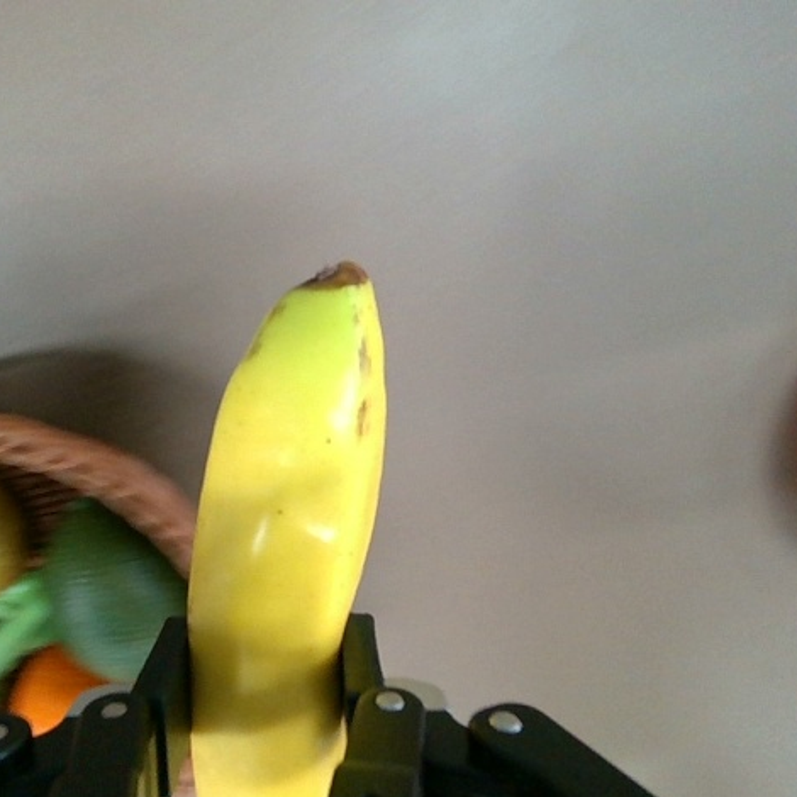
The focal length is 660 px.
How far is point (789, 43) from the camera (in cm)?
27.3
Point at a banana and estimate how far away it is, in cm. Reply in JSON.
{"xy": [294, 470], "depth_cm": 12.1}
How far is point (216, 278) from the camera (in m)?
0.30
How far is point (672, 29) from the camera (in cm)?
26.8
